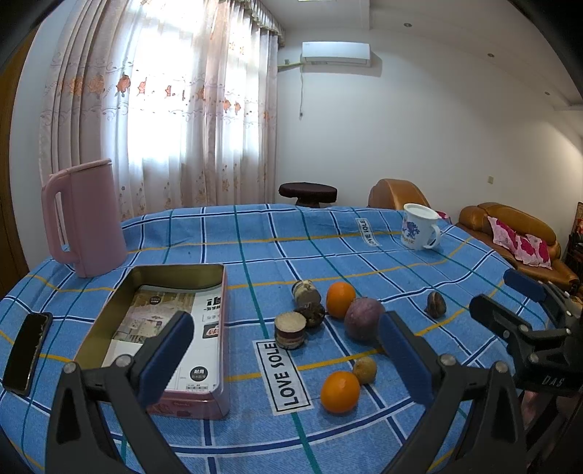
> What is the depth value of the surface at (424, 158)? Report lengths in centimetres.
Approx. 207.4 centimetres.
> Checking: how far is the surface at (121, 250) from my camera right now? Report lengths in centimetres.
Approx. 37.1 centimetres.
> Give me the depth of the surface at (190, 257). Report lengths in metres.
Approx. 0.408 metres.
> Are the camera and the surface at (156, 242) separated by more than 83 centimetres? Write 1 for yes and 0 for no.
0
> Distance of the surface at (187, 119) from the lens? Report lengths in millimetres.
Approx. 1178 millimetres.
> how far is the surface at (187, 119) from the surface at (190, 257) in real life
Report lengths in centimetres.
Approx. 124.5 centimetres.
